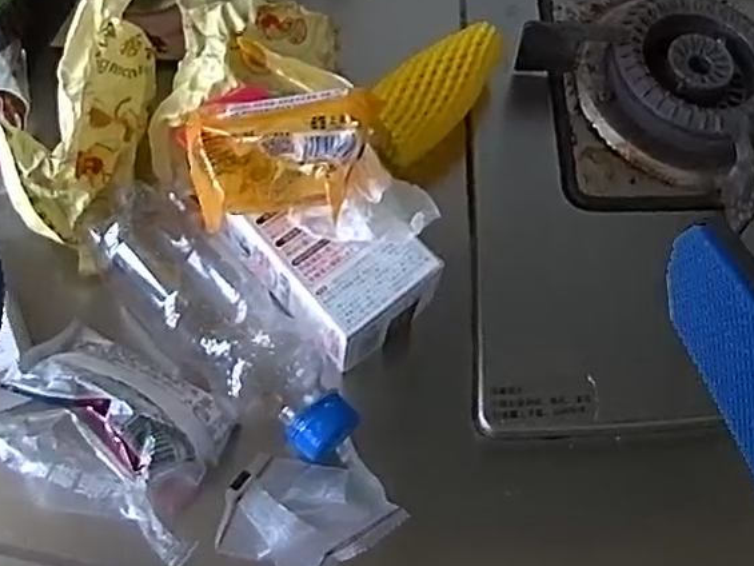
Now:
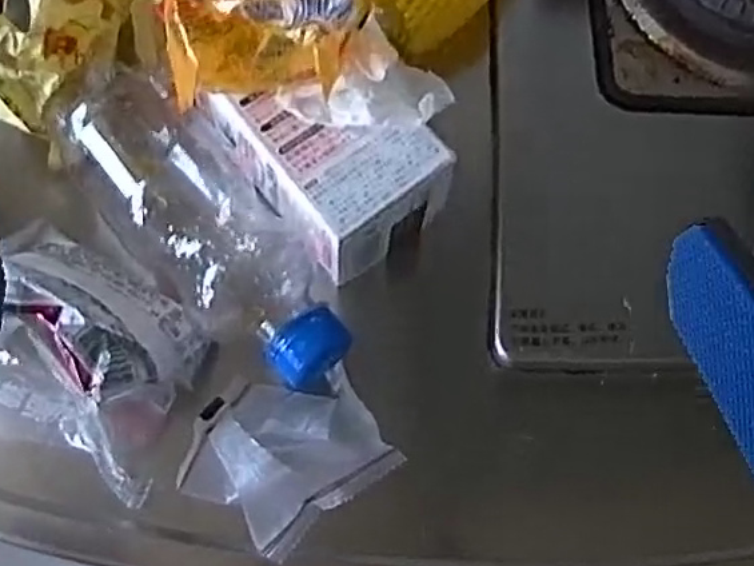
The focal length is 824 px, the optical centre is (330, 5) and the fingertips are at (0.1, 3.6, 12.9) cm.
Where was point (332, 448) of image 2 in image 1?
[347, 510]
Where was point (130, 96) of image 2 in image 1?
[155, 214]
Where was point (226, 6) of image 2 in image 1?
[246, 142]
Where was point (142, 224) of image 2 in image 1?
[175, 327]
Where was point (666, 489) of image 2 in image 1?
[632, 532]
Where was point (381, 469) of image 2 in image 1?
[388, 525]
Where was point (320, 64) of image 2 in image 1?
[329, 192]
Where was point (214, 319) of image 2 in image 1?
[241, 406]
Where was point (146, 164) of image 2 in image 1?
[170, 272]
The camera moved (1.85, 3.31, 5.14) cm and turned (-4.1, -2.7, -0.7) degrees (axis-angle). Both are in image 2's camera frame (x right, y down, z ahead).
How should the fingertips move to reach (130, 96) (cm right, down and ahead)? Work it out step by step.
Same point in image 1: (155, 214)
Lens distortion: small
Corrected for the turn = (155, 214) rotated by (4.1, 2.7, 0.7) degrees = (195, 149)
Parallax in x = 195 - 130 = 65 px
Pixels from centre = 195 - 330 = -135 px
Depth = (focal length * move right - pixels from centre * move ahead) / parallax = (824 * 1.85 - (-135) * 5.14) / 65 = (1524.4 - (-693.9)) / 65 = 2218.3 / 65 = 34.1 cm
Right of the camera ≈ -8.5 cm
Down from the camera ≈ 3.9 cm
From the fingertips = (right, down, depth) - fingertips = (-8.5, 3.9, 34.1) - (0.1, 3.6, 12.9) = (-8.6, 0.3, 21.2) cm
If I closed now, would that point be between the fingertips? no
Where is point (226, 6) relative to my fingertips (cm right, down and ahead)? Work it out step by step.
Same point in image 1: (246, 142)
Lens distortion: small
Corrected for the turn = (246, 142) rotated by (4.1, 2.7, 0.7) degrees = (284, 81)
Parallax in y = 81 - 6 = 75 px
Pixels from centre = 81 - 5 = 76 px
Depth = (focal length * move down - pixels from centre * move ahead) / parallax = (824 * 3.31 - 76 * 5.14) / 75 = (2727.44 - 390.64) / 75 = 2336.8 / 75 = 31.2 cm
Right of the camera = (x - centre x) * depth / focal length = (226 - 330) * 31.2 / 824 = -3.9 cm
Down from the camera = (y - centre y) * depth / focal length = (6 - 5) * 31.2 / 824 = 0.0 cm
From the fingertips = (right, down, depth) - fingertips = (-3.9, 0.0, 31.2) - (0.1, 3.6, 12.9) = (-4.0, -3.6, 18.3) cm
If I closed now, would that point be between the fingertips? no
